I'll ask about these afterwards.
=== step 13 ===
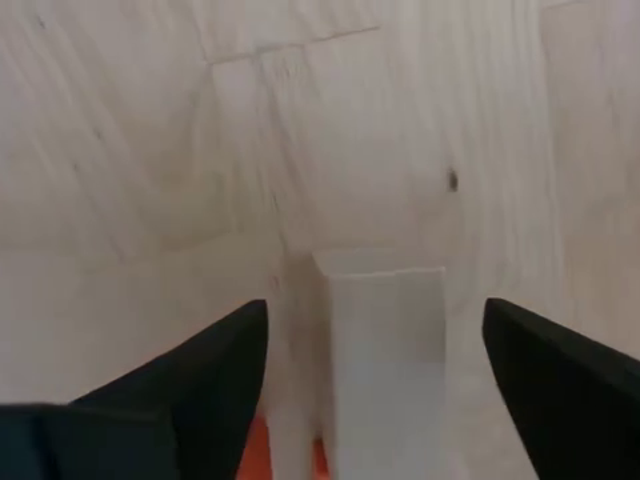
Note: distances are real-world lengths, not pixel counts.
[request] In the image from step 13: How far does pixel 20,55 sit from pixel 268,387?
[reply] Roughly 10.2 cm
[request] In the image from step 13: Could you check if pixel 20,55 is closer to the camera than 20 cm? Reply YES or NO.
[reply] YES
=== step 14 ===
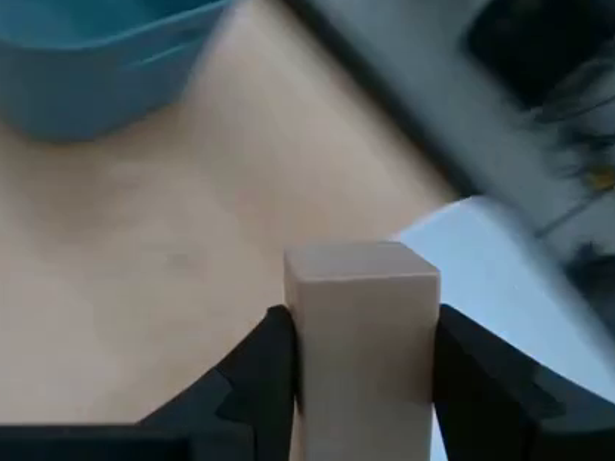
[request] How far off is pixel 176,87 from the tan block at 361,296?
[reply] Roughly 22.9 cm
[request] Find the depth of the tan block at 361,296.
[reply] Roughly 8.8 cm
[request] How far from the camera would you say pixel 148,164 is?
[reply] Roughly 26.1 cm
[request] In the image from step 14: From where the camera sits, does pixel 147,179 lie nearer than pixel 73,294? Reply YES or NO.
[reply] NO
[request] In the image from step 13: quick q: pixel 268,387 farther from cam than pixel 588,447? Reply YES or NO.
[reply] YES
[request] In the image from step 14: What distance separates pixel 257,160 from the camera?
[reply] Roughly 29.8 cm
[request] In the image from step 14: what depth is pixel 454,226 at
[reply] Roughly 22.8 cm
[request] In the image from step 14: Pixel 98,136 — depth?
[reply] Roughly 25.6 cm
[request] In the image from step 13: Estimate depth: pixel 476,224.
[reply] Roughly 12.4 cm
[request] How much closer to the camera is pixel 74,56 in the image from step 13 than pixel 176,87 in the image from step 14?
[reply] 17.9 cm
